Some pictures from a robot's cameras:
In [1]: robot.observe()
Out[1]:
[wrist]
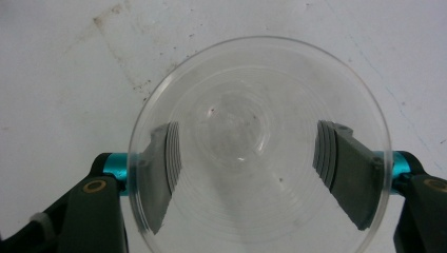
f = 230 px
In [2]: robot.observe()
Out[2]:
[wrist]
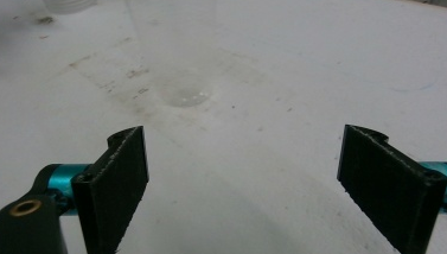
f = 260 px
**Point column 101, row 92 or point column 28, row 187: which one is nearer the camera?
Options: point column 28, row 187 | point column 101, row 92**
point column 28, row 187

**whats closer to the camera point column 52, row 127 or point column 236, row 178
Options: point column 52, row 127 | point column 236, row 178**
point column 236, row 178

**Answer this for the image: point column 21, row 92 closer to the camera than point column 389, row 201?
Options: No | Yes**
No

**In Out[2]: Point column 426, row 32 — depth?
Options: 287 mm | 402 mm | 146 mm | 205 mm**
287 mm

